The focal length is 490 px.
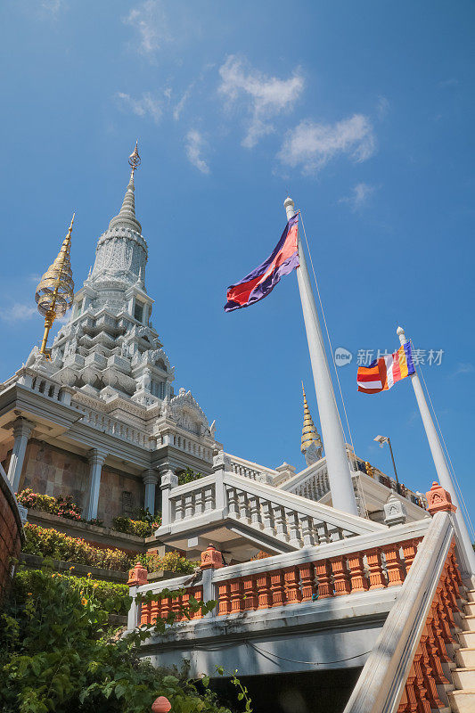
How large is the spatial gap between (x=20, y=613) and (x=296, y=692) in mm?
4494

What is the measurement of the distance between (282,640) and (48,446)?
15.2 meters

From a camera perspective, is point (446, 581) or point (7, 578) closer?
point (446, 581)

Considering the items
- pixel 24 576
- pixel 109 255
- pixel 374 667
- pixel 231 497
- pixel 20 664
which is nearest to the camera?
pixel 374 667

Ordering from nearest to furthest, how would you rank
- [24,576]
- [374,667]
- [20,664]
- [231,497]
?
[374,667] < [20,664] < [24,576] < [231,497]

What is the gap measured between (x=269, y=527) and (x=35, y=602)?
18.9 feet

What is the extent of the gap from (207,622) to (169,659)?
3.40 ft

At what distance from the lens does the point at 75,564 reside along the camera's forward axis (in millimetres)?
10953

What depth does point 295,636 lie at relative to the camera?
704 cm

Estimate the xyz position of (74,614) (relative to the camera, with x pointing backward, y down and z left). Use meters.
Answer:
(-7.20, 3.77, 2.38)

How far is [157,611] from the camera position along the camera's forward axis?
8.95m

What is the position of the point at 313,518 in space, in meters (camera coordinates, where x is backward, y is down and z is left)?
(-10.87, 3.57, -1.67)

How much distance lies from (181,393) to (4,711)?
2791cm

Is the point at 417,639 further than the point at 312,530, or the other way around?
the point at 312,530

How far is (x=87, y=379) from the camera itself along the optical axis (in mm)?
35531

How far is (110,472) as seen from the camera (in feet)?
71.0

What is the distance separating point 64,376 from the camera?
3541 centimetres

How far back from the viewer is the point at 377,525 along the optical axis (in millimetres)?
9656

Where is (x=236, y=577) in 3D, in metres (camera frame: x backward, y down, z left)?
(-8.07, 3.63, 0.01)

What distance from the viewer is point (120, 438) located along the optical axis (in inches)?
841

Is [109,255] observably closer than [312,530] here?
No

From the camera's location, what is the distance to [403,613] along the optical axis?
15.6 feet

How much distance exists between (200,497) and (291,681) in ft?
21.5
